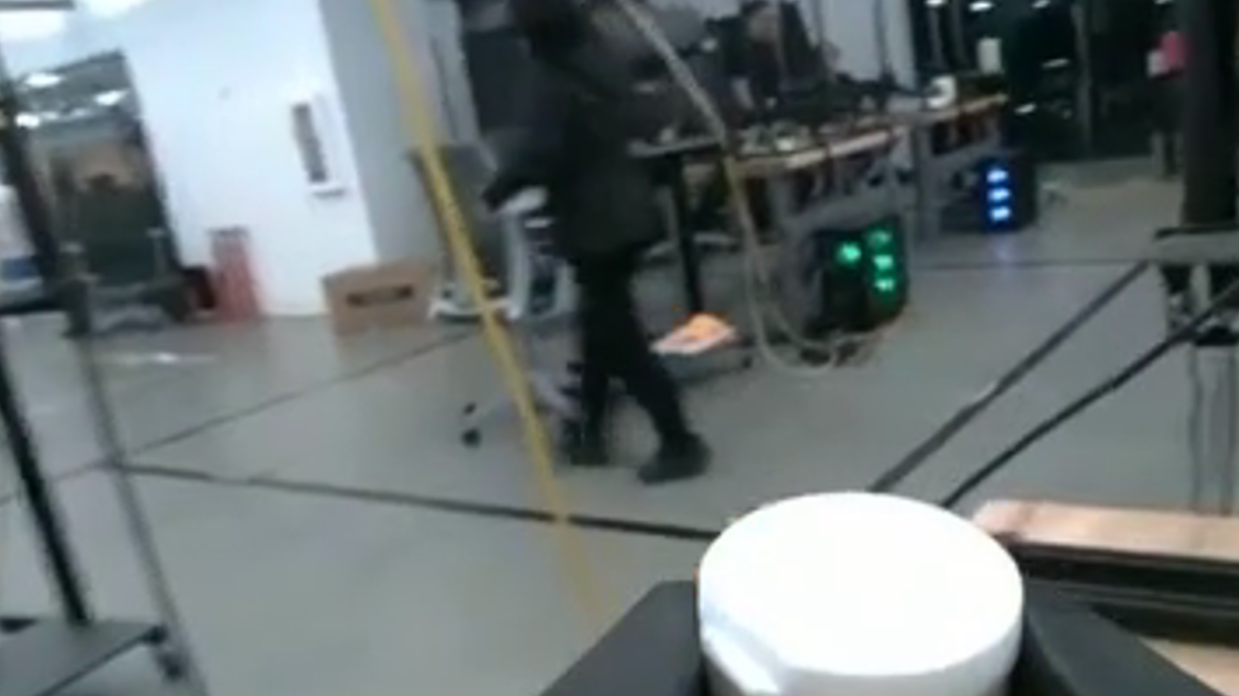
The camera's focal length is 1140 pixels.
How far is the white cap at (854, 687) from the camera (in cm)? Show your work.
Actual size ≈ 2.2 cm
Opposite edges: (712, 687), (1006, 687)
Apparent size = 1006 − 712 = 294 px
Depth = focal length × actual size ÷ apparent size = 1140 × 2.2 ÷ 294 = 8.5 cm
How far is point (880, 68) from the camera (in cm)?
579.7
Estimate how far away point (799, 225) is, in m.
4.724
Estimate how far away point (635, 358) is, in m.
3.725
